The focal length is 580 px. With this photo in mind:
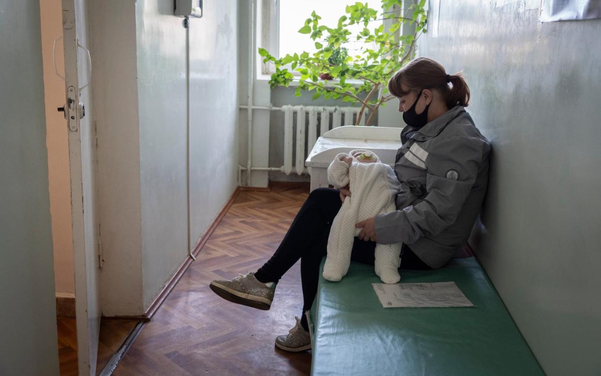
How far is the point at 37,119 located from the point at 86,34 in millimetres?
699

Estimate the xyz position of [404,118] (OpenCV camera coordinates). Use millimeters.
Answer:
(407, -271, 2260)

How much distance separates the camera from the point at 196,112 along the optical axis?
11.3ft

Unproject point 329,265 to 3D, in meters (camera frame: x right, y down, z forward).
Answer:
(0.10, 0.27, 1.97)

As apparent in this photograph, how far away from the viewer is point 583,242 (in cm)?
118

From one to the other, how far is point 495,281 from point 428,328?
0.39m

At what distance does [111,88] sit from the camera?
2.36 m

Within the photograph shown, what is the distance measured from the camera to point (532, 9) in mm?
1626

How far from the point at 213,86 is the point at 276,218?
1.09 m

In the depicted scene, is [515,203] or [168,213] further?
[168,213]

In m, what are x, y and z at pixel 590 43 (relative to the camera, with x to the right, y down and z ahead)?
(0.61, -0.30, 1.20)

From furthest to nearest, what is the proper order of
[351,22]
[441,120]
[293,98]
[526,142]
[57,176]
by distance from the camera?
[293,98] → [351,22] → [57,176] → [441,120] → [526,142]

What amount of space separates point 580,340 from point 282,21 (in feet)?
14.8

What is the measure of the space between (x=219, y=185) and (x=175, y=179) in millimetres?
1261

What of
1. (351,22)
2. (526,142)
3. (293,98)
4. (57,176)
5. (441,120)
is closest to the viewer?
(526,142)

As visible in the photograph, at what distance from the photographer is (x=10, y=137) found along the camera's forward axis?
59.4 inches

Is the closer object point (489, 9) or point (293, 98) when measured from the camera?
point (489, 9)

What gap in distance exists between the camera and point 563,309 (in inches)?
50.2

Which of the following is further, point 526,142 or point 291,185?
point 291,185

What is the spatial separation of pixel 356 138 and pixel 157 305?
57.8 inches

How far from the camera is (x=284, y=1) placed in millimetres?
5199

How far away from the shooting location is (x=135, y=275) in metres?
2.54

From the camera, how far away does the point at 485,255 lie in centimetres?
203
